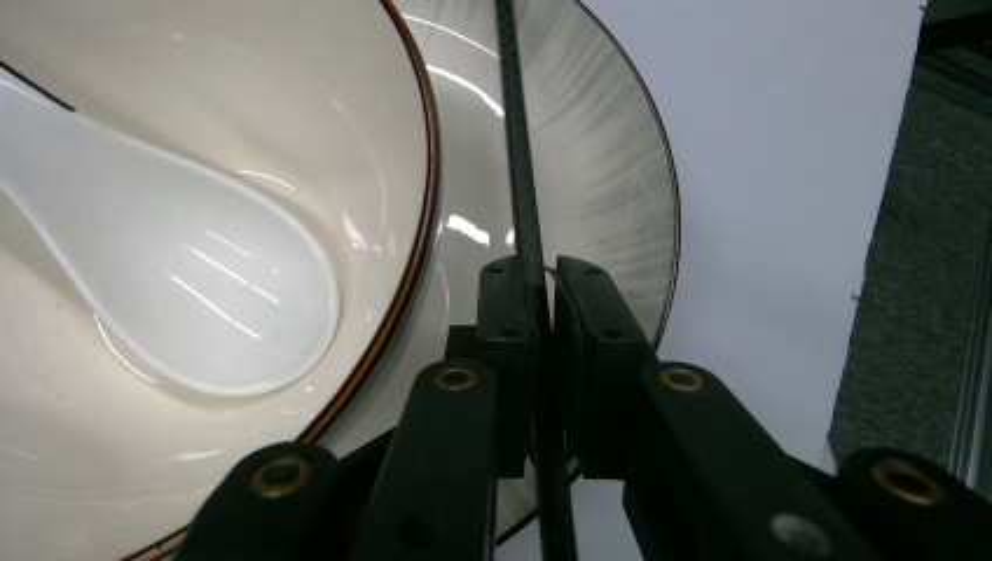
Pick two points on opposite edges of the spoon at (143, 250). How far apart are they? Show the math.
True span ≈ 3.7 cm
Endpoints: (106, 327), (186, 162)
Span in pixels = √((186 - 106)² + (327 - 162)²) = 183 px
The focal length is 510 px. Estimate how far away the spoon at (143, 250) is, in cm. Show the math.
Distance = focal length × true span / span in pixels = 510 × 3.7 / 183 = 10.3 cm
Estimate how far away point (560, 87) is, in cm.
14.3
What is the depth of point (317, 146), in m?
0.12
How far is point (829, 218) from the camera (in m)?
0.16
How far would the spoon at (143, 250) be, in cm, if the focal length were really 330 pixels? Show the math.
Distance = focal length × true span / span in pixels = 330 × 3.7 / 183 = 6.7 cm
